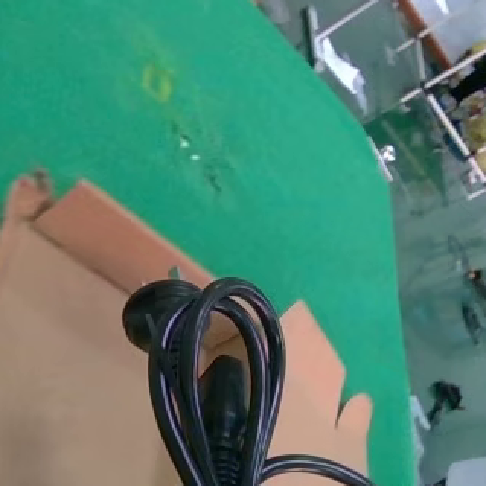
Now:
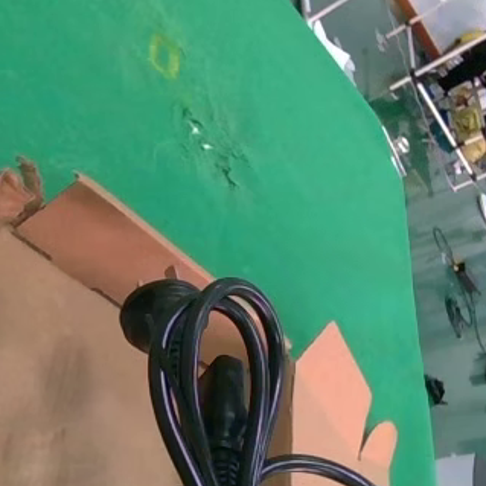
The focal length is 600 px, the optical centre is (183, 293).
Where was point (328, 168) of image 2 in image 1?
[311, 175]
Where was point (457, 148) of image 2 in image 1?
[471, 157]
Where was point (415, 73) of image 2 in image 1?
[425, 85]
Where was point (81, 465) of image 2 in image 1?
[86, 407]
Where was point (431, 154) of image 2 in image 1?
[445, 164]
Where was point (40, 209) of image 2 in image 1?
[51, 207]
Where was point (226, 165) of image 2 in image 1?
[212, 172]
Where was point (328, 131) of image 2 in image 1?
[312, 142]
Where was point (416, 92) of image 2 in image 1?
[427, 103]
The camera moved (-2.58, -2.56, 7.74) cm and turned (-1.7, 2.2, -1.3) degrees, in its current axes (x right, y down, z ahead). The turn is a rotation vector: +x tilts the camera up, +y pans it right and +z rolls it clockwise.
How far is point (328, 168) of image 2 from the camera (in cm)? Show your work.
Same point in image 1: (311, 175)
Lens distortion: small
With the camera's turn undone = (311, 175) rotated by (1.7, -2.2, 1.3) degrees = (291, 160)
Parallax in x = 291 - 328 = -37 px
Pixels from centre = 291 - 183 = 108 px
Depth = (focal length × move right - pixels from centre × move ahead) / parallax = (600 × (-2.58) - 108 × 7.74) / (-37) = (-1548 - 835.92) / (-37) = -2383.92 / (-37) = 64.4 cm
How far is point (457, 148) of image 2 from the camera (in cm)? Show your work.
Same point in image 1: (471, 157)
Lens distortion: small
With the camera's turn undone = (471, 157) rotated by (1.7, -2.2, 1.3) degrees = (448, 147)
Parallax in x = 448 - 457 = -9 px, too small to triangulate
Depth by eye ≈ 422.5 cm
